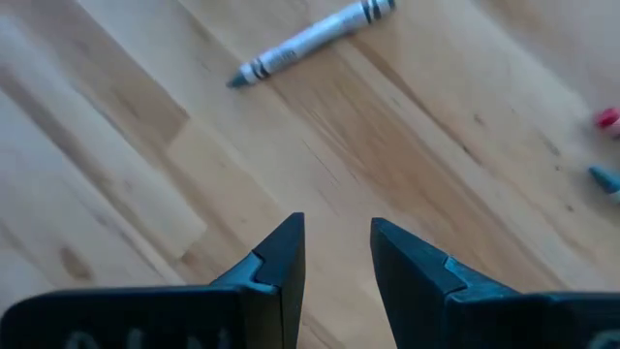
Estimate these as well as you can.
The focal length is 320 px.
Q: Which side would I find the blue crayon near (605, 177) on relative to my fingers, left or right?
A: right
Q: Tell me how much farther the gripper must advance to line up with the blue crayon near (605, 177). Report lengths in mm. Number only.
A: 25
